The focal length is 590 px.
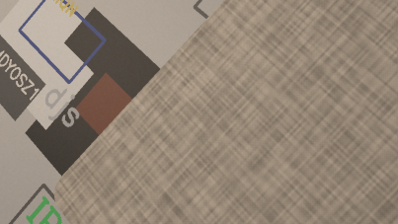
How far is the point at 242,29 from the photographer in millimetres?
227

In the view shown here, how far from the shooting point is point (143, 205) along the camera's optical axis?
226 mm

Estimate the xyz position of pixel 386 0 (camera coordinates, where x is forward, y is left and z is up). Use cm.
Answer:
(20.7, -6.7, 4.0)

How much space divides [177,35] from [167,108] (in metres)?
0.03

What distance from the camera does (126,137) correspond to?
0.776 feet

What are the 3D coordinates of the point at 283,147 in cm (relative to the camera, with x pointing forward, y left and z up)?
(20.9, -3.0, -1.3)

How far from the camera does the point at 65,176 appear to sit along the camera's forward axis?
24.4cm

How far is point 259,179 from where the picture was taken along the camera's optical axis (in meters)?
0.21

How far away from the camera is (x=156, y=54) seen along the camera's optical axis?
24.1 centimetres

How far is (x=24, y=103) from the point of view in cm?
26.2

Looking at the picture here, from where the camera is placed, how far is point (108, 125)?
242 millimetres

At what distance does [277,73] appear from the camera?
0.712ft

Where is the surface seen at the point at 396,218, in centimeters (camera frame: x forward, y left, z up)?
(18.8, -6.4, -3.5)
